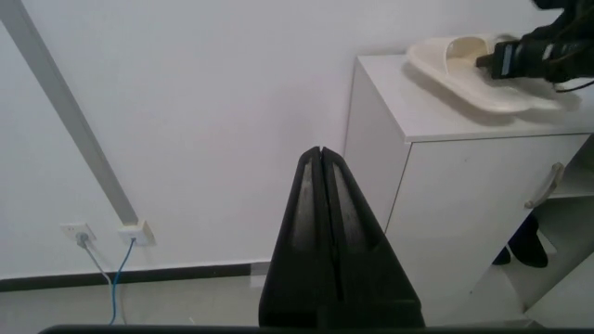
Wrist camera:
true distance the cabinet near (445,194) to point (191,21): 46.7 cm
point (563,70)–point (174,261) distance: 96.9 cm
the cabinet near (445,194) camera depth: 41.3 cm
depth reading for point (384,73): 47.4 cm
